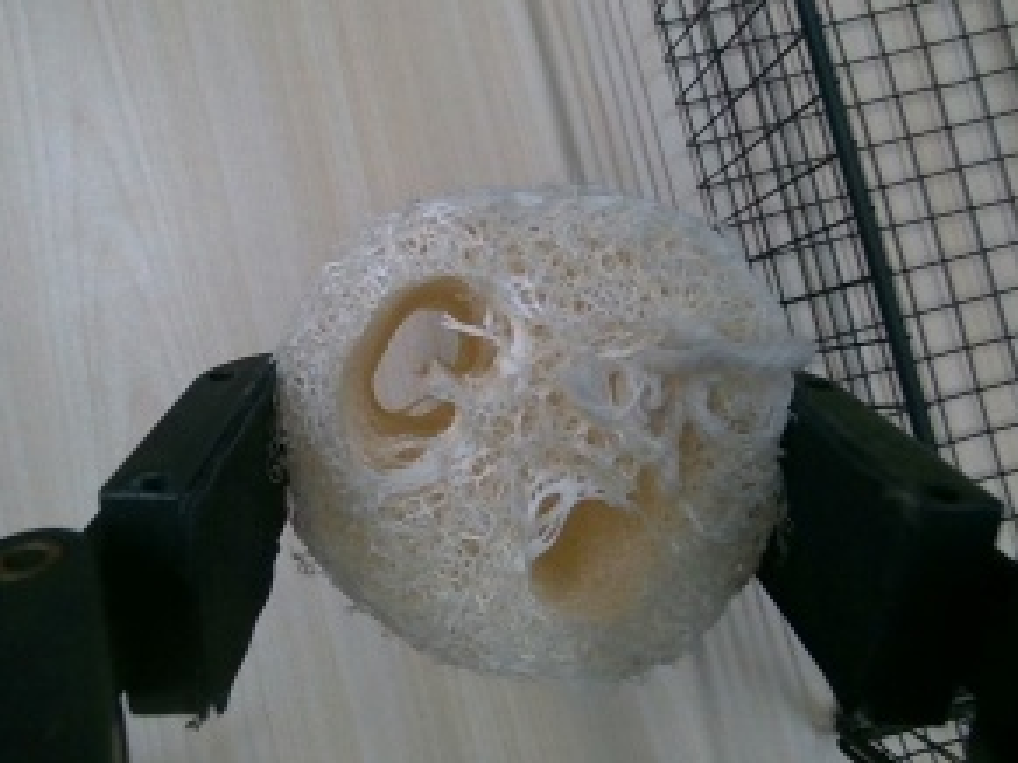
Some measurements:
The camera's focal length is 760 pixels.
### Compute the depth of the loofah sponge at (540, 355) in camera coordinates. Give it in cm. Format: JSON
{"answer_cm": 8.2}

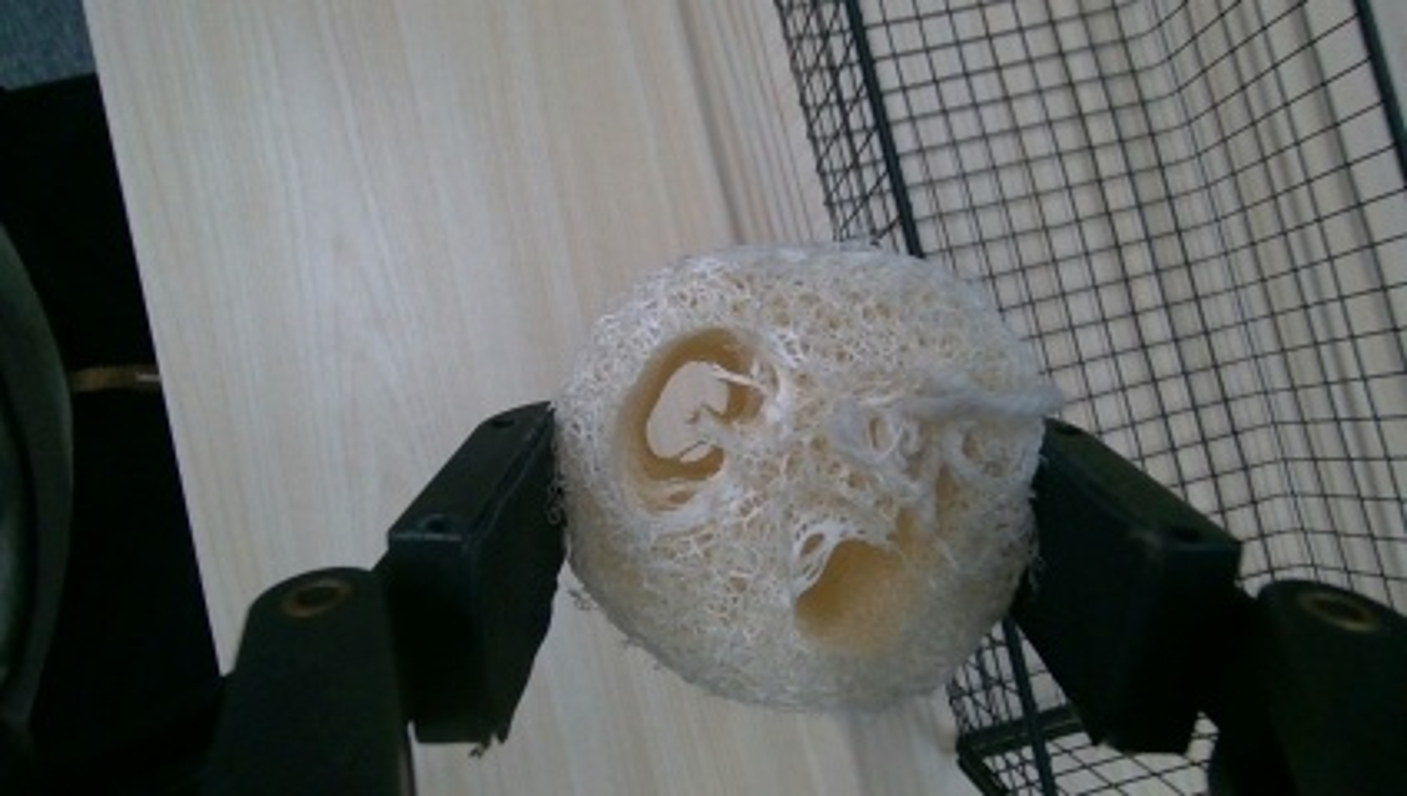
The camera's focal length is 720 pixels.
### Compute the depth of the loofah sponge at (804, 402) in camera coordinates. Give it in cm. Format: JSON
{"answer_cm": 8.1}

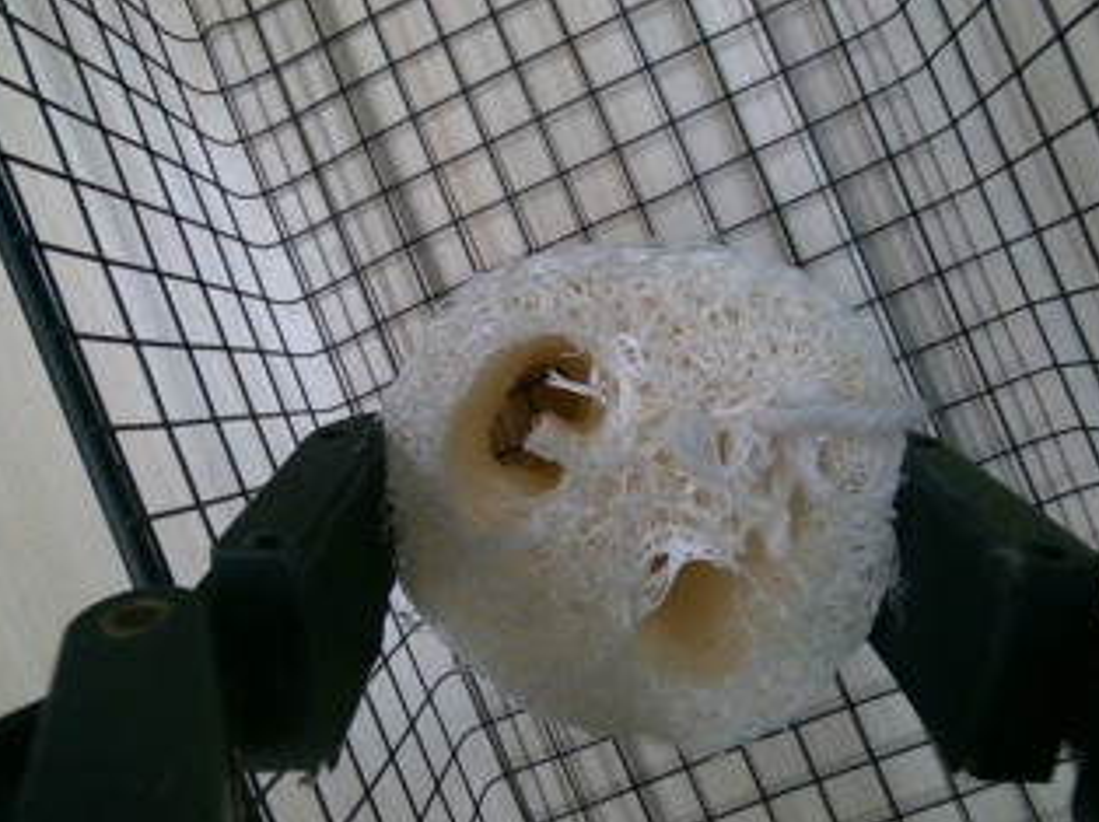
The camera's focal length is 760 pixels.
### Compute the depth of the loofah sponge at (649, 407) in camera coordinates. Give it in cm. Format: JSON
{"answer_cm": 8.2}

